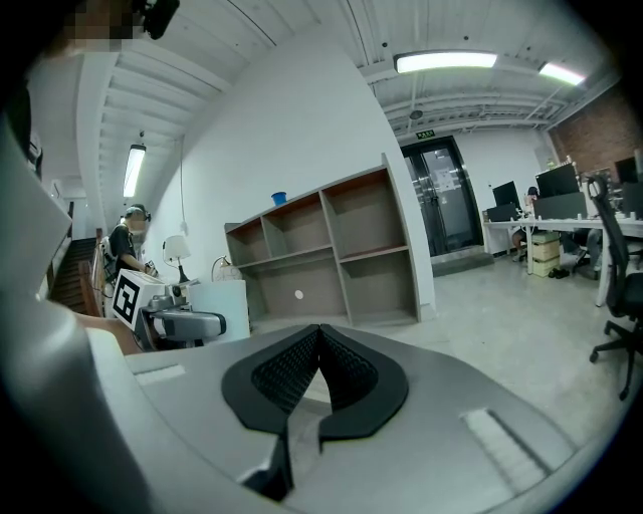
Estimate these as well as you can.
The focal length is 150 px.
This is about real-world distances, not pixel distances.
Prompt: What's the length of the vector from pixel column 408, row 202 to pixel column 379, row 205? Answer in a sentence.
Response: Measured in 3D, the distance from pixel column 408, row 202 to pixel column 379, row 205 is 11.8 cm.

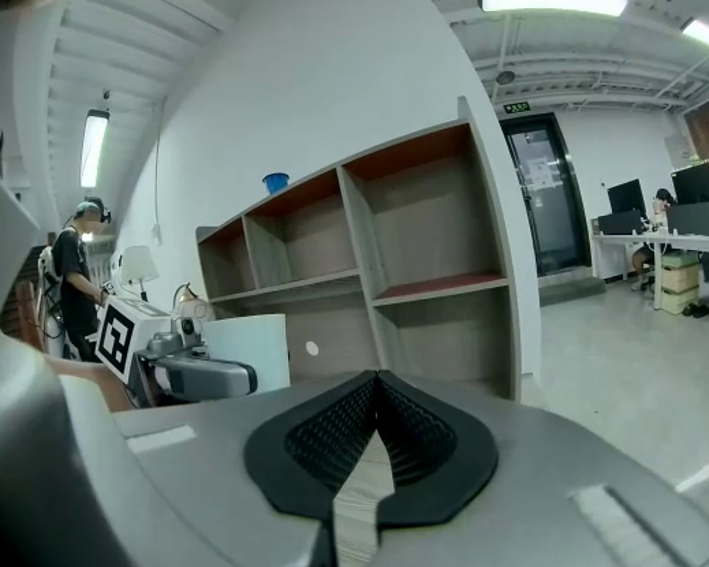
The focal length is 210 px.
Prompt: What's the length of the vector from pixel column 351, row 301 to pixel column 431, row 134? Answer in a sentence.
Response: Measured in 3D, the distance from pixel column 351, row 301 to pixel column 431, row 134 is 42.6 cm.

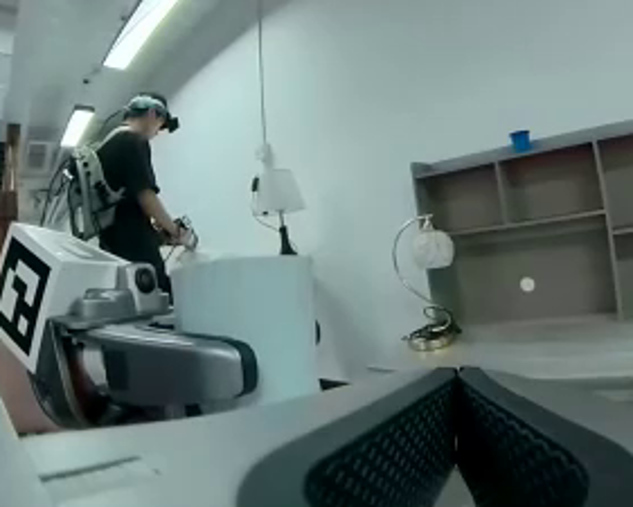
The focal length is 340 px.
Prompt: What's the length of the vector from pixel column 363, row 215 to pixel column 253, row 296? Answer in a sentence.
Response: Measured in 3D, the distance from pixel column 363, row 215 to pixel column 253, row 296 is 134.2 cm.

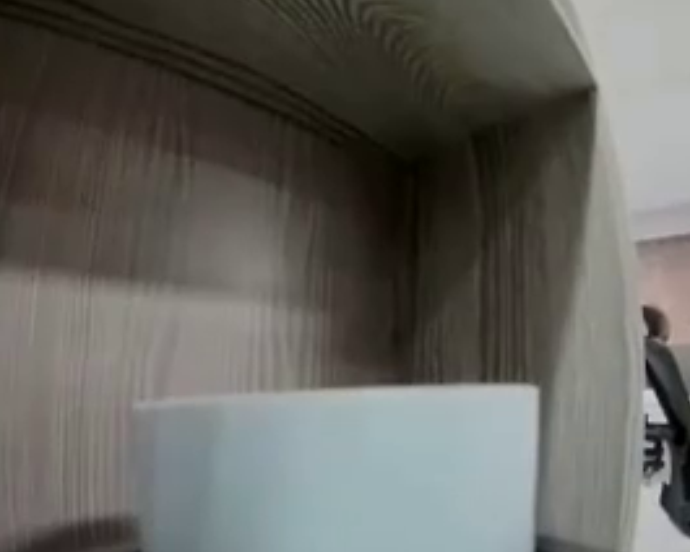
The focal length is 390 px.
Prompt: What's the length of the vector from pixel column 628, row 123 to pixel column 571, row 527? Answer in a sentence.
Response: Measured in 3D, the distance from pixel column 628, row 123 to pixel column 571, row 527 is 366.1 cm.

